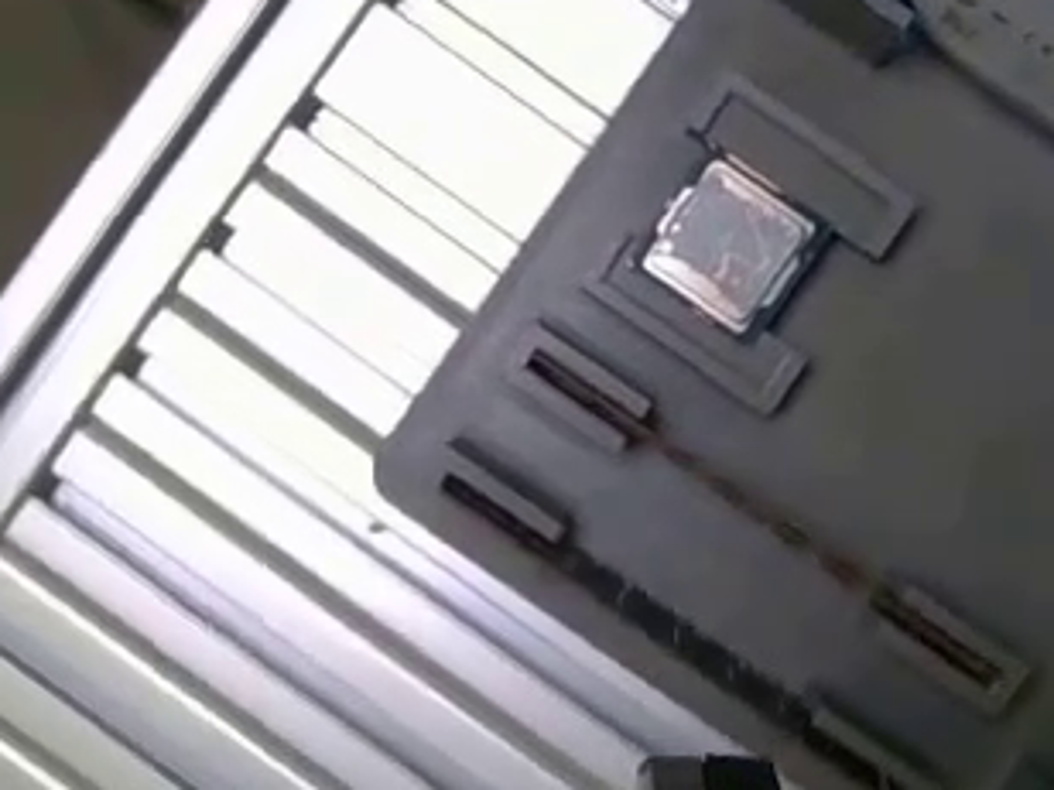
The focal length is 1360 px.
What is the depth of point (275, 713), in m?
0.35
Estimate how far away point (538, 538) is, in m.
0.32
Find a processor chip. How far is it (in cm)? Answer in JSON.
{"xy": [734, 244], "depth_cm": 32.8}
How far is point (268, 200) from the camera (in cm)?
35.0
